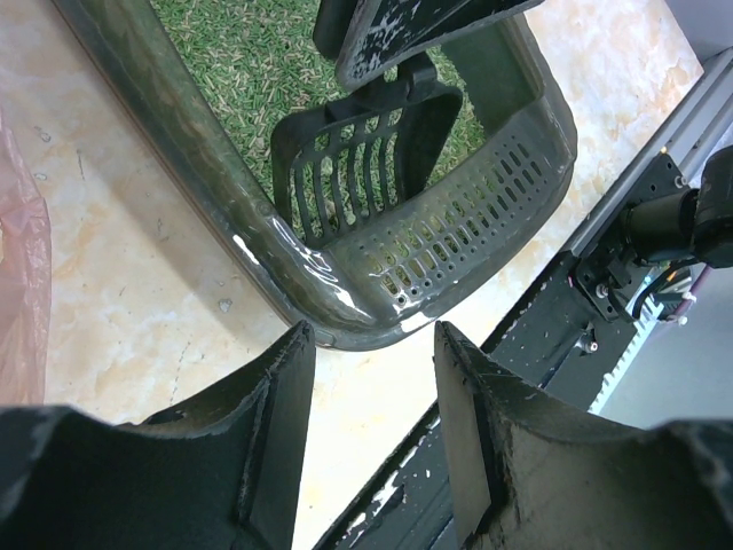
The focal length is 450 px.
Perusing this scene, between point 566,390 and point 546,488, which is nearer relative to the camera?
point 546,488

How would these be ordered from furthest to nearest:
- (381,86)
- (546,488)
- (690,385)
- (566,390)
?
(690,385), (566,390), (381,86), (546,488)

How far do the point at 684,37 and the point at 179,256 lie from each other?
1.989 feet

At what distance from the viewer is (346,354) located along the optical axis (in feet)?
1.07

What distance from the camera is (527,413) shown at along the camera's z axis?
7.7 centimetres

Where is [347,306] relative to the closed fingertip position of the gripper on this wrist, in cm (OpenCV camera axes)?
(-1.4, -0.2, 9.4)

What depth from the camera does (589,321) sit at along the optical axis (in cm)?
41.7

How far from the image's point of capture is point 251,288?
0.996 ft

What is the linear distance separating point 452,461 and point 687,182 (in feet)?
1.72

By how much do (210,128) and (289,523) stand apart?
178mm

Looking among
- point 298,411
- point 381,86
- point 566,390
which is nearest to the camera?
point 298,411

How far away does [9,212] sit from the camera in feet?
0.83

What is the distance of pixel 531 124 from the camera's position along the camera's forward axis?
309 mm

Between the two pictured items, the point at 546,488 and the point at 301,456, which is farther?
the point at 301,456

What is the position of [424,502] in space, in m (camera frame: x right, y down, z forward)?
(0.040, 0.173, 0.340)

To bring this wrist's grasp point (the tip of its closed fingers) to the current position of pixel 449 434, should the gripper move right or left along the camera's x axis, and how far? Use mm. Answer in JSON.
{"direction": "right", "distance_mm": 20}

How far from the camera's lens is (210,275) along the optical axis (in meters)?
0.29

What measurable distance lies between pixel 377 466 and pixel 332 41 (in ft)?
0.93

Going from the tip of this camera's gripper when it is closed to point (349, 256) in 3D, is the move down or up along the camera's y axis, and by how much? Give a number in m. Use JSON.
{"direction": "up", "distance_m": 0.030}

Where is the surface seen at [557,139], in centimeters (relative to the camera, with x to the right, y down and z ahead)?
(12.9, -9.5, 31.0)

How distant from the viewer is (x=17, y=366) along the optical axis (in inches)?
9.82

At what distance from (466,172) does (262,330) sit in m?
0.17

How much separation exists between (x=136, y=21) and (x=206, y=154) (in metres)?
0.06

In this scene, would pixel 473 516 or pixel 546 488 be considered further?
pixel 473 516

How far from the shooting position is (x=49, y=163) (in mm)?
262

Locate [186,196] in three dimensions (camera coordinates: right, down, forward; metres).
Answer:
(-0.098, -0.042, 0.234)

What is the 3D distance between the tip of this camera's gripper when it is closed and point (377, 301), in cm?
10.6
